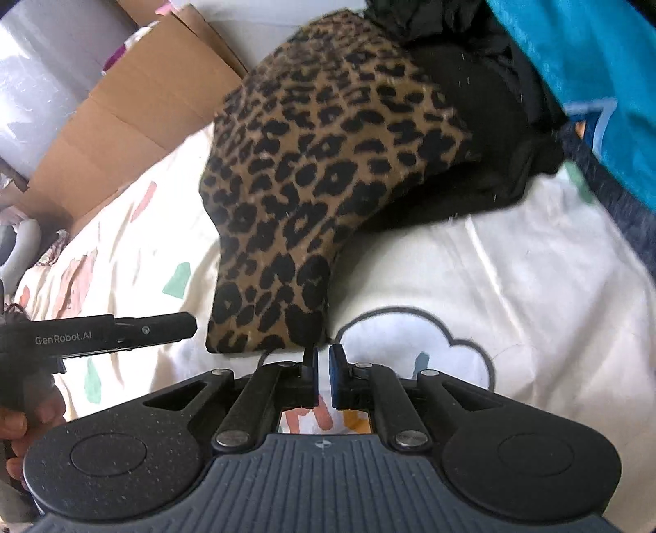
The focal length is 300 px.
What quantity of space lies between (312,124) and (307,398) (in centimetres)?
18.6

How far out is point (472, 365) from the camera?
5.84 inches

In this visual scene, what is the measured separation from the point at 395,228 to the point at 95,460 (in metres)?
0.20

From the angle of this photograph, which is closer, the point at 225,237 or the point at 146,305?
the point at 225,237

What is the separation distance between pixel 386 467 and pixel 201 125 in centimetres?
55.8

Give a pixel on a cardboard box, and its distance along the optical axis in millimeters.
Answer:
(135, 123), 429 millimeters

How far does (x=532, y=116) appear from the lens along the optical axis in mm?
171

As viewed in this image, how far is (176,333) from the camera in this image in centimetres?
17.6

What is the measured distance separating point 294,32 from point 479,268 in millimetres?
406

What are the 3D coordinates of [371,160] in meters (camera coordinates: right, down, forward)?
(0.031, -0.072, 0.177)

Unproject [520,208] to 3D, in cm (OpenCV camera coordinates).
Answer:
(13.7, -4.6, 17.3)

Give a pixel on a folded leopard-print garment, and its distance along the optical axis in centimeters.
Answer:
(319,173), 19.1 centimeters

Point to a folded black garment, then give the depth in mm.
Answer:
[492, 173], 174 mm

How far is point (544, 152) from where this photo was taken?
17.3 cm

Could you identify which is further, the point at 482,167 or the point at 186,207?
the point at 186,207

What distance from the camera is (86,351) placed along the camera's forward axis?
0.12m

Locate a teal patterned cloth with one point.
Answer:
(574, 62)

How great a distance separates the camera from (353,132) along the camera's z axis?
18.6cm

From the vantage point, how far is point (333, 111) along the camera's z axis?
19.9 centimetres

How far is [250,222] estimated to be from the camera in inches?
8.70
